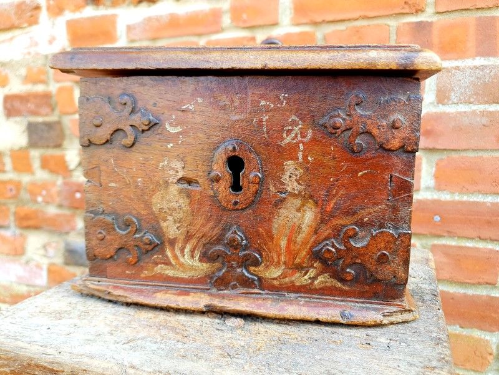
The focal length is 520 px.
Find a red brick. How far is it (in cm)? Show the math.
Pixel: (176, 24)
Endpoints: (126, 32), (221, 18)
Size in pixels = sqrt((221 - 126)^2 + (32 - 18)^2) = 96 px
Physical size ≈ 21.0 cm
Depth = focal length * physical size / size in pixels = 520 * 21.0 / 96 = 113.8 cm
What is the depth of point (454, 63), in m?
0.992
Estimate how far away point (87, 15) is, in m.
1.177
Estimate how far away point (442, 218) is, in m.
1.028
